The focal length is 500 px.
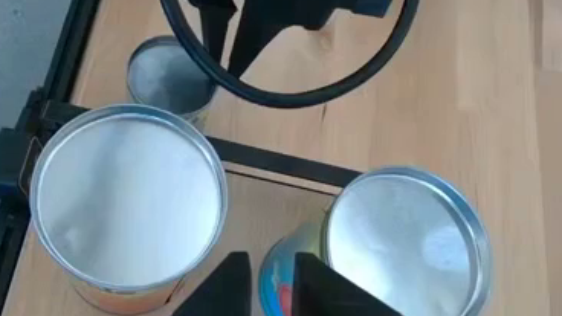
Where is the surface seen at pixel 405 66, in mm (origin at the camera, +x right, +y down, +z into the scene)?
(129, -96, 560)

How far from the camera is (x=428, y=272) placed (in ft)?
0.645

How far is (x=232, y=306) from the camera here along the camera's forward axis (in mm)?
79

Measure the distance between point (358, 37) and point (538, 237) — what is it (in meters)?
0.271

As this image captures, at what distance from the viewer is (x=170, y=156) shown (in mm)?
181

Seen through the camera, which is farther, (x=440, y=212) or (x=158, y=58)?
(x=158, y=58)

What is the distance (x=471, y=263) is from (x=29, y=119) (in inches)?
12.88

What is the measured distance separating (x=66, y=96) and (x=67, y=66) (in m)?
0.031

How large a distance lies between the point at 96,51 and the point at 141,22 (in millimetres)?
55

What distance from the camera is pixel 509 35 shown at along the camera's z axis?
0.621m

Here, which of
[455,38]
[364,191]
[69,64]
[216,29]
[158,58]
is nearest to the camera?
[364,191]

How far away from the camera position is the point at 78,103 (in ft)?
1.434

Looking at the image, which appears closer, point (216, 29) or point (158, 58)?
point (216, 29)

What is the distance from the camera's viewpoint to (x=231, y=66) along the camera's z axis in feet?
1.181

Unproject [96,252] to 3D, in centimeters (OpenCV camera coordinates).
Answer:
(-6.4, 3.3, 16.5)

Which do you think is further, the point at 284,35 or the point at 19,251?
the point at 284,35

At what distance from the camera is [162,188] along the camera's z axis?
6.94 inches

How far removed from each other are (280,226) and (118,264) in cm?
28.8

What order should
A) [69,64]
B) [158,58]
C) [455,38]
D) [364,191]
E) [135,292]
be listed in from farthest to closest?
[455,38] > [69,64] > [158,58] > [364,191] > [135,292]

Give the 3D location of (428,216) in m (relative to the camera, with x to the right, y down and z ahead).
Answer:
(0.057, 0.023, 0.205)

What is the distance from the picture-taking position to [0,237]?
36.4 cm

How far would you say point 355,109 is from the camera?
1.703ft

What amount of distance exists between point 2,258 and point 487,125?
0.487m
